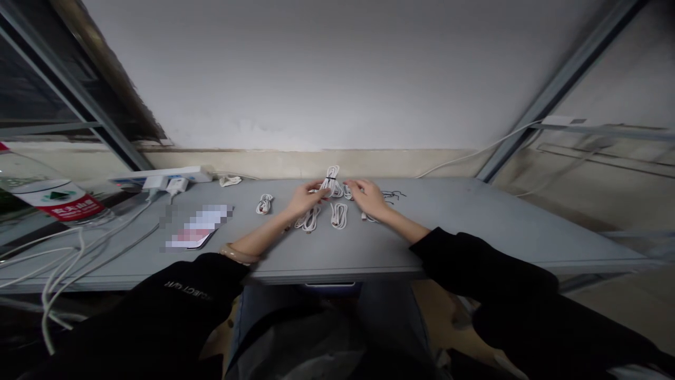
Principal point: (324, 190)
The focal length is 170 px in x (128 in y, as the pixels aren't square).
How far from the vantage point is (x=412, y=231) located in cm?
27.7

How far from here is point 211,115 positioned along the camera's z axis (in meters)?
0.46

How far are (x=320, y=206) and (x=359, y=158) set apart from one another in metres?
0.27

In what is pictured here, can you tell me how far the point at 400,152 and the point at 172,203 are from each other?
694 mm

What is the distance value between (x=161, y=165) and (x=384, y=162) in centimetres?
71.8

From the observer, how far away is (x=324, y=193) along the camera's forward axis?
0.36m

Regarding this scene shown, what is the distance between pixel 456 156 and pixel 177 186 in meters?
0.88

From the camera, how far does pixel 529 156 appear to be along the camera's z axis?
0.55 meters

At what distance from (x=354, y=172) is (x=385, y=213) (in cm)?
32.7

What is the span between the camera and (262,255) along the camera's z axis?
28.1 centimetres

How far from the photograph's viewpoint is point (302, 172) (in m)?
0.57

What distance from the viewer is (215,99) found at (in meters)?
0.44

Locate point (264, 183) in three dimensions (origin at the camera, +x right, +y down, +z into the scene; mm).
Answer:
(-199, -32, 556)

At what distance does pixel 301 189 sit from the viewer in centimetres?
34.1

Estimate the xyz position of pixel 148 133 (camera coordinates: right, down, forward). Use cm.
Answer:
(-50.1, -21.6, 47.5)

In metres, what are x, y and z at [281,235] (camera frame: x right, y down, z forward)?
(-0.084, 0.117, 0.326)

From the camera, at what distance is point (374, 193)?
320 millimetres

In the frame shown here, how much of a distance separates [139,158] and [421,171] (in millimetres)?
909
